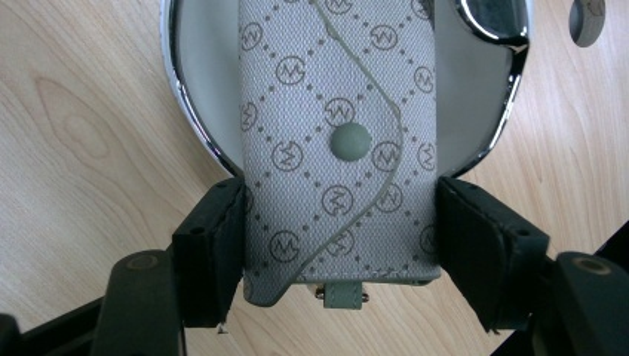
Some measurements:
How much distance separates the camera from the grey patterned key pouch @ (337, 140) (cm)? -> 7.9 cm.
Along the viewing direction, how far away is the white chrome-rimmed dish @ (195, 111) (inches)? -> 4.6 in.
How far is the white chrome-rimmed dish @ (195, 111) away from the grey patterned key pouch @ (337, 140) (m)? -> 0.063 m.
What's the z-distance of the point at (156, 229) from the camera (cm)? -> 18.3 cm.
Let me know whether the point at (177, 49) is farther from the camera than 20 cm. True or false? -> False.
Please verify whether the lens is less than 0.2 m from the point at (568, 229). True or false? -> False.
